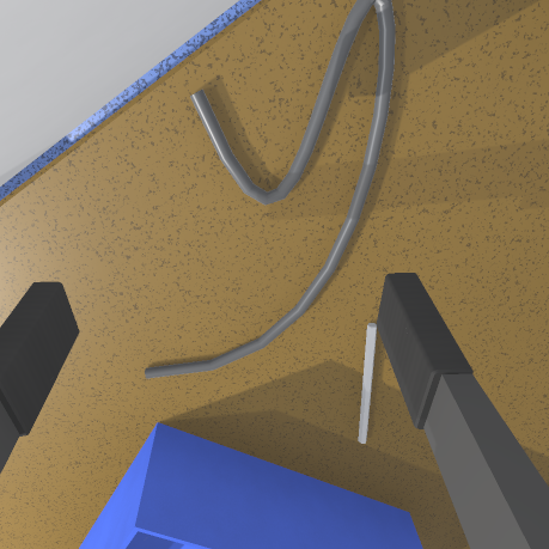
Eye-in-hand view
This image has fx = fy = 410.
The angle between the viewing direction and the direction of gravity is 28°.
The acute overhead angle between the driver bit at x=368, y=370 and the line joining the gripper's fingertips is 88°.
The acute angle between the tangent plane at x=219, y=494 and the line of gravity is 0°.
